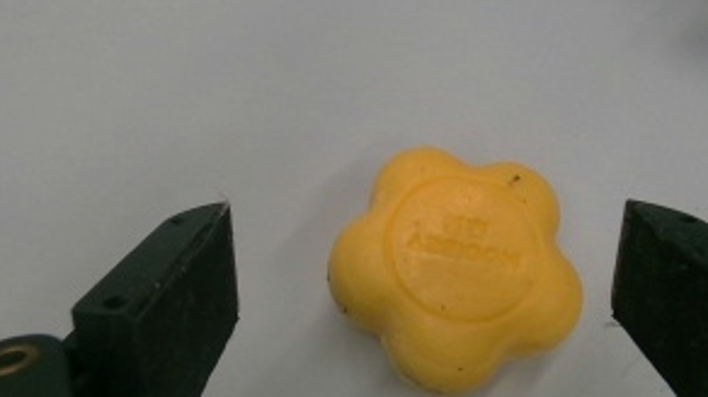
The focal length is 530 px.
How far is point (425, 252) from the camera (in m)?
0.13
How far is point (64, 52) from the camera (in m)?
0.19
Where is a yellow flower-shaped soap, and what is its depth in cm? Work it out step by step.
Location: (454, 279)
Endpoints: (353, 316), (556, 207)
Size in the image = √((556 − 353)² + (316 − 207)²) = 230 px
Real size ≈ 5.9 cm
Distance = focal length × real size ÷ size in the image = 530 × 5.9 ÷ 230 = 13.6 cm
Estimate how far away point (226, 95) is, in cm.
18.6
